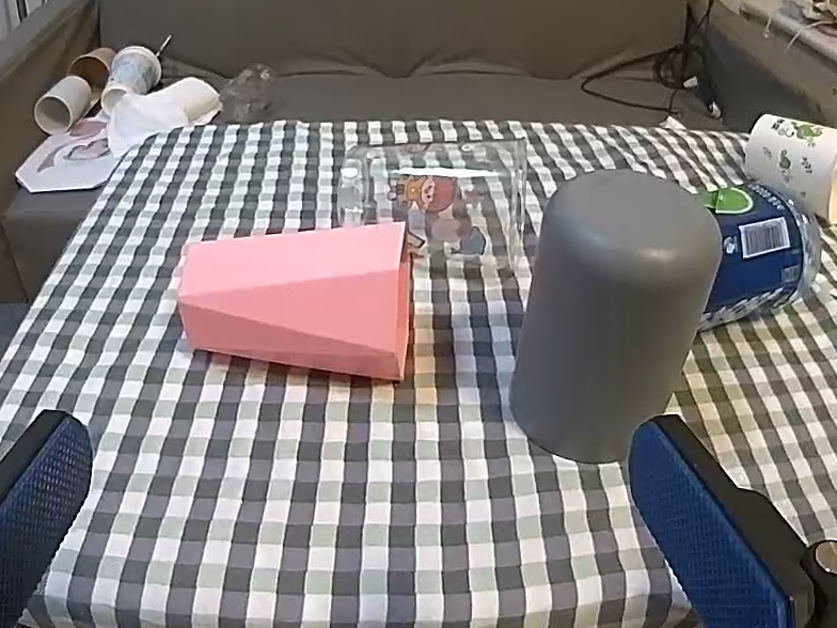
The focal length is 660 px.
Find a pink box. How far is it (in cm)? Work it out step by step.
Pixel: (327, 298)
Endpoints: (294, 232), (294, 365)
Span in the image = 365 - 232 = 133 px
Physical span ≈ 5.8 cm
Distance = focal length * physical span / span in the image = 660 * 5.8 / 133 = 28.8 cm
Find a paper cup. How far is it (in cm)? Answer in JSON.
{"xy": [812, 162], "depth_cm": 38.3}
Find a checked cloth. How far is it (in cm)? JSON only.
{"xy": [273, 524], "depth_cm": 22.7}
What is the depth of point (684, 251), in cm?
20.3
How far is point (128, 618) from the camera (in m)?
0.193
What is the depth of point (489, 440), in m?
0.261
